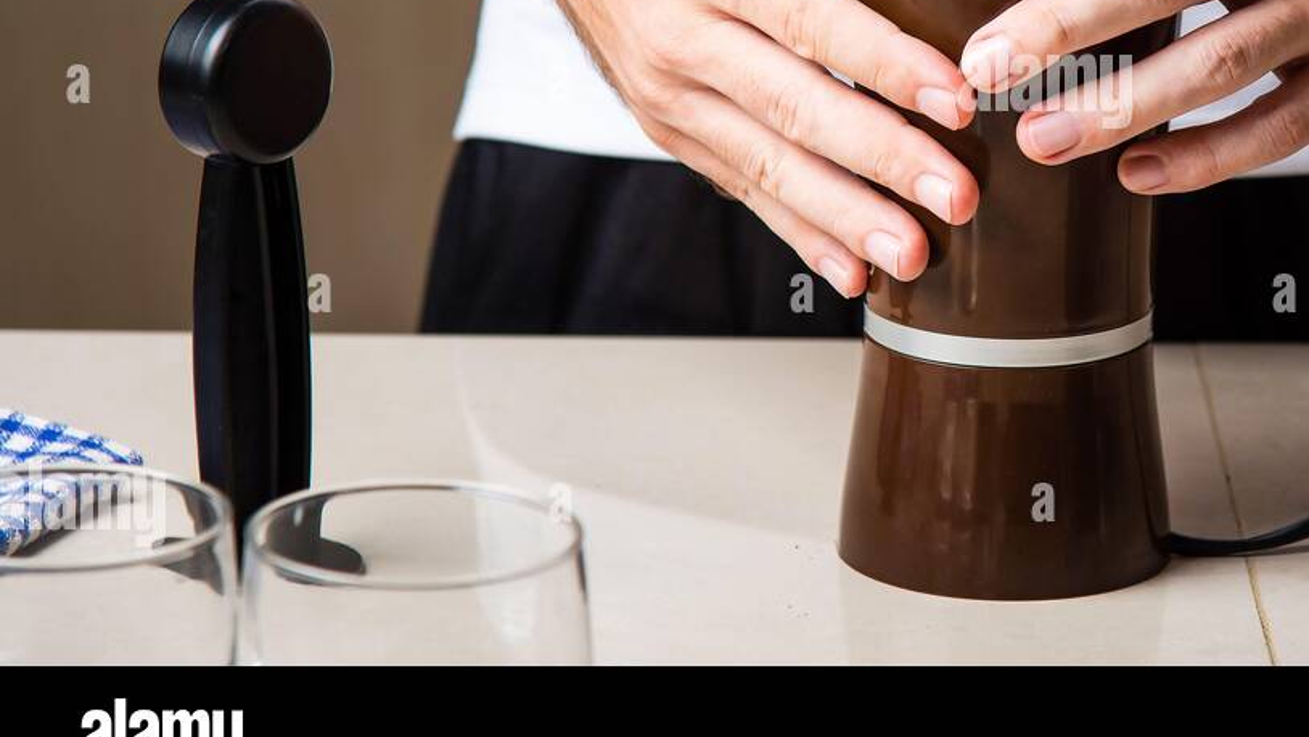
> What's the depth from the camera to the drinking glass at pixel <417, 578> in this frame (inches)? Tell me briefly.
Its depth is about 26.8 in.
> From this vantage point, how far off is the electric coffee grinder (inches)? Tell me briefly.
Around 34.6 in.
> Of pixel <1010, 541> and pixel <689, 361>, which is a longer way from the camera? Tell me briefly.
pixel <689, 361>
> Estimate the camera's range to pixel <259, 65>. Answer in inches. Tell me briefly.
That's 33.5 in.
